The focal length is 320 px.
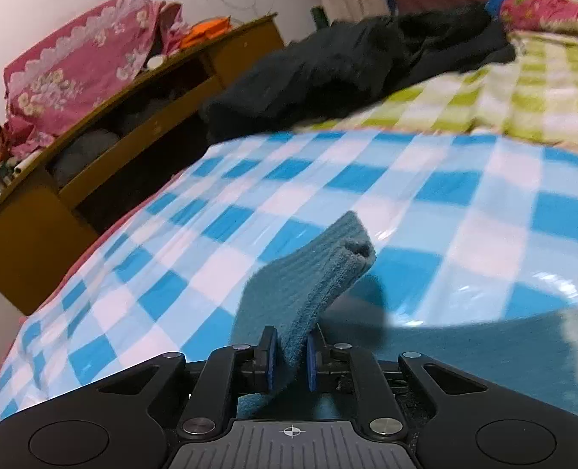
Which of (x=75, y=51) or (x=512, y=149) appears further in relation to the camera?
(x=75, y=51)

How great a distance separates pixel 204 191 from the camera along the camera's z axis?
1.610ft

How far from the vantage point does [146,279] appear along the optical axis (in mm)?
364

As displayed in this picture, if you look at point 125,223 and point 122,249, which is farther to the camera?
point 125,223

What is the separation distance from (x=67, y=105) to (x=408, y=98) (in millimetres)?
1164

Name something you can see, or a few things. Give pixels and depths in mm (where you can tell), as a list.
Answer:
- green checked sheet (528, 101): 328 mm
- sleeve (314, 272)

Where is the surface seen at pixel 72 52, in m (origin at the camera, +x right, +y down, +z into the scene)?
(-0.843, -0.730, 0.890)

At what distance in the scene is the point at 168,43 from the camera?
105.6 cm

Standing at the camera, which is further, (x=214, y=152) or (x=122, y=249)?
(x=214, y=152)

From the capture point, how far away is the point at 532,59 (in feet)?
1.45

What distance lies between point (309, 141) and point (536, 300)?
386 mm

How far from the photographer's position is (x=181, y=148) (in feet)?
3.12

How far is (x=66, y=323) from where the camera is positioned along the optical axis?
1.200 ft

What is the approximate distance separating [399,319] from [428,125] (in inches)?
11.40

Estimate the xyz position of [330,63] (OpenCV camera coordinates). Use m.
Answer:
(0.062, -0.265, 0.442)

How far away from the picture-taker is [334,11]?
1.59 m

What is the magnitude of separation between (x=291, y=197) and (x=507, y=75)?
1.458ft

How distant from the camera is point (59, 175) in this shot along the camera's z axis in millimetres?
746
